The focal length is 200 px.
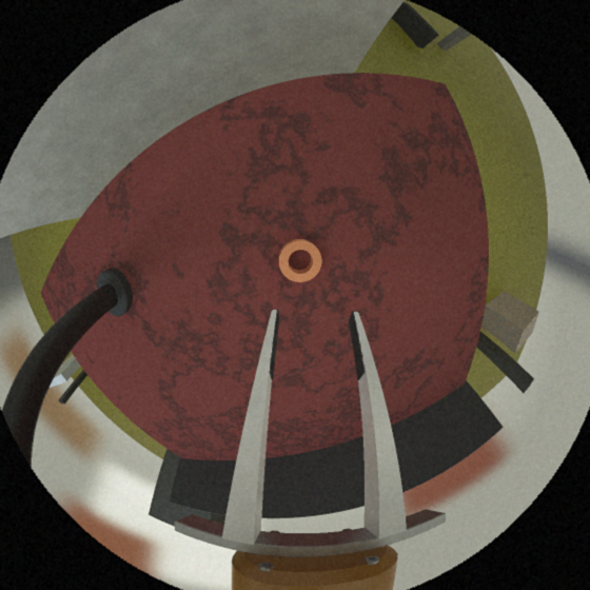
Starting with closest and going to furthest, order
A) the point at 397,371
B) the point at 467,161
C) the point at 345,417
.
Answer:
1. the point at 467,161
2. the point at 397,371
3. the point at 345,417

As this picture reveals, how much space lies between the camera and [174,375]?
0.339 metres

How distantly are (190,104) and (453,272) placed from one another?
0.781 meters

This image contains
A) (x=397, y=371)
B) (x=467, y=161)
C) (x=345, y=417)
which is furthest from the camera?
(x=345, y=417)

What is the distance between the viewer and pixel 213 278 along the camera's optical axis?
26.7cm

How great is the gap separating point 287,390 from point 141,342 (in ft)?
1.034

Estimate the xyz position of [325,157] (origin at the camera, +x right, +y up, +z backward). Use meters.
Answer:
(0.040, 0.181, -0.213)

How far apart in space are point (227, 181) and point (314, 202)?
0.120 metres

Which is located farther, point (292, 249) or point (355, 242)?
point (355, 242)

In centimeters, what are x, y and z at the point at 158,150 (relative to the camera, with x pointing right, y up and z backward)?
(-20.1, 21.3, -18.2)

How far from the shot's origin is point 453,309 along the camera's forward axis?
0.322 metres

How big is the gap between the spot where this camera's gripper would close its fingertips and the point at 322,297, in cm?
17.7

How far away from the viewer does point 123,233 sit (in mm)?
223

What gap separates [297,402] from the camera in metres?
0.384

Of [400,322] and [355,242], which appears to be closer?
[355,242]

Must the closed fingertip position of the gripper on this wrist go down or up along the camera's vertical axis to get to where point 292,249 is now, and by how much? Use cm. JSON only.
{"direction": "up", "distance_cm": 7.0}

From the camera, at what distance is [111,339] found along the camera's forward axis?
298mm

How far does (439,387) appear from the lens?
17.04 inches

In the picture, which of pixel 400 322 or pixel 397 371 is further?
pixel 397 371

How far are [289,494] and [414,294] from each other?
0.650 metres

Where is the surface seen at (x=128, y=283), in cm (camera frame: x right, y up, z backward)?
(-28.9, 1.9, -25.3)

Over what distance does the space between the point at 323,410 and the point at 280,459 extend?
1.068 ft

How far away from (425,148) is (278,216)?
269 millimetres

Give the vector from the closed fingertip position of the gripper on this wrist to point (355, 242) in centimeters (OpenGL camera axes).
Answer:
(7.3, 8.6, -14.5)

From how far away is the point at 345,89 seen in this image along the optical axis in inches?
6.51

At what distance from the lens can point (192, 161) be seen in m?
0.199
